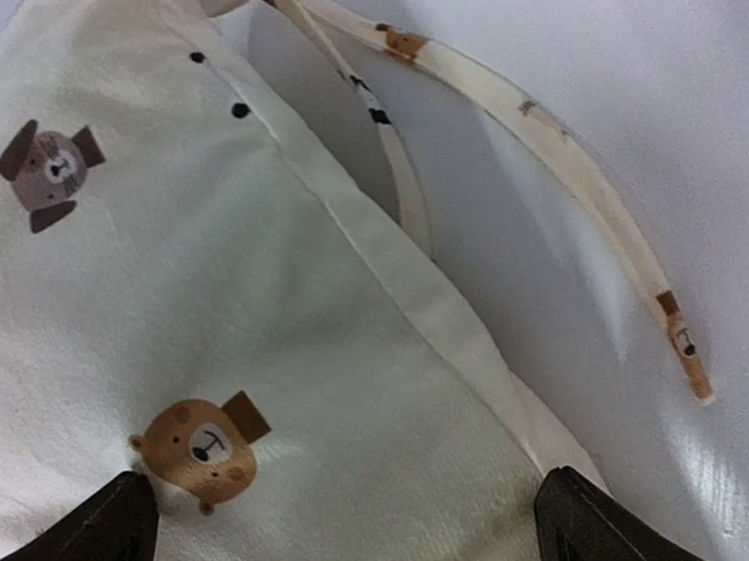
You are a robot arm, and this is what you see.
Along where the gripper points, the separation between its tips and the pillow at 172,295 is 29 millimeters.
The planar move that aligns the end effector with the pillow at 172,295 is 41 millimeters to the left and 36 millimeters up.
